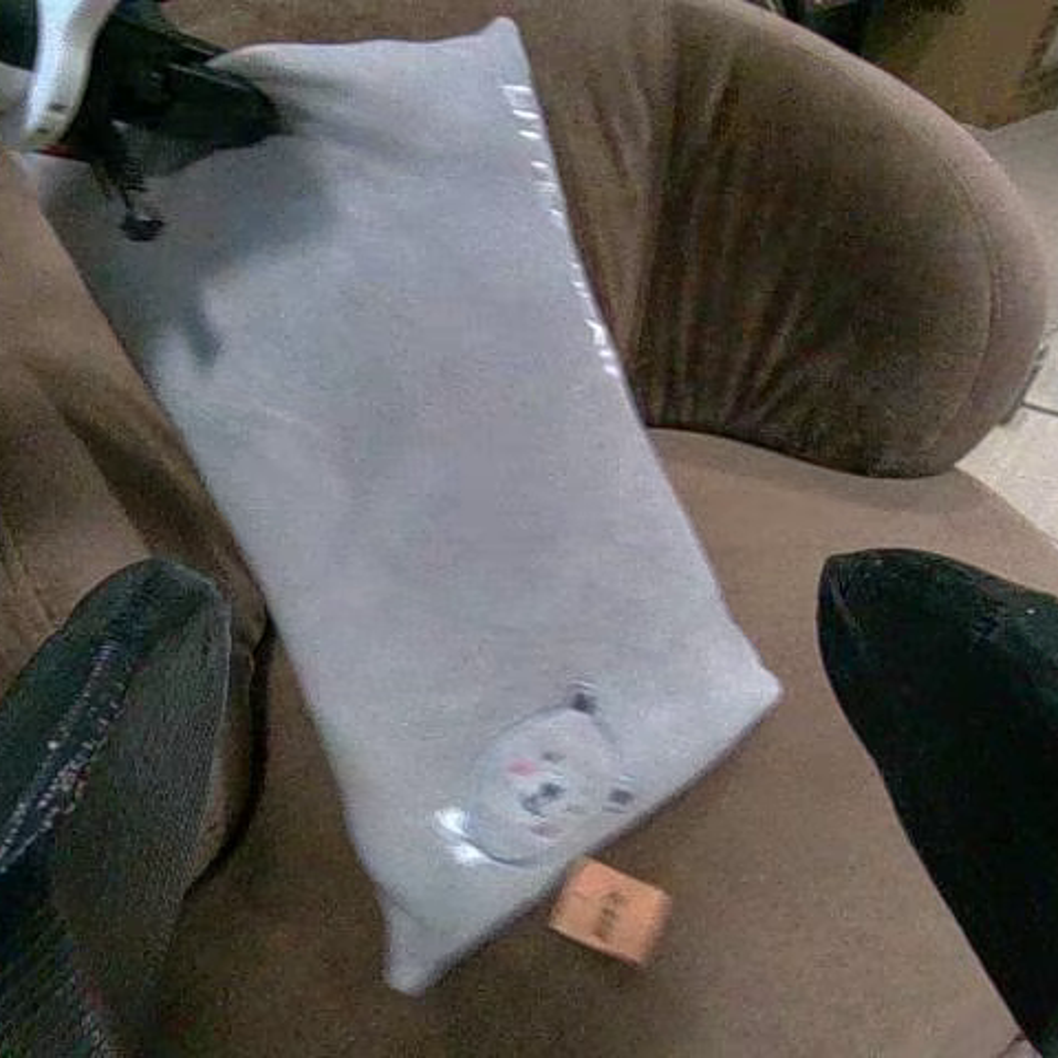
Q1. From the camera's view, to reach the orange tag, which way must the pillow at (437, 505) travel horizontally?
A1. right

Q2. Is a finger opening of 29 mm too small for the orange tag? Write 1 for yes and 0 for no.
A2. 1

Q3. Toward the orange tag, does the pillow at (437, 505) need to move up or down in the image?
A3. down

